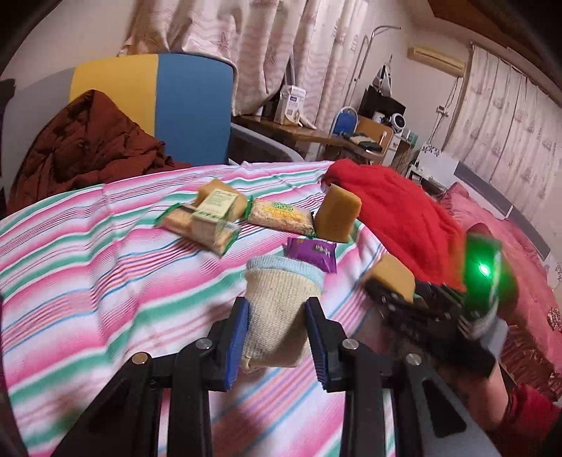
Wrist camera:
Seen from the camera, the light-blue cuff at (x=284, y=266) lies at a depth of 0.13 metres.
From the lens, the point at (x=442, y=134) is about 1.87 metres away.
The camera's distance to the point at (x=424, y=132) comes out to 2.03 metres.
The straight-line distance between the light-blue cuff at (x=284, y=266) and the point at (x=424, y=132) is 3.08 metres.
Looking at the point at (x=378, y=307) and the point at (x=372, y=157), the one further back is the point at (x=372, y=157).
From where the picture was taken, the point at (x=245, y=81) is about 0.92 metres away.
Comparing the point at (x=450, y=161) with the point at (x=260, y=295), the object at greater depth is the point at (x=450, y=161).
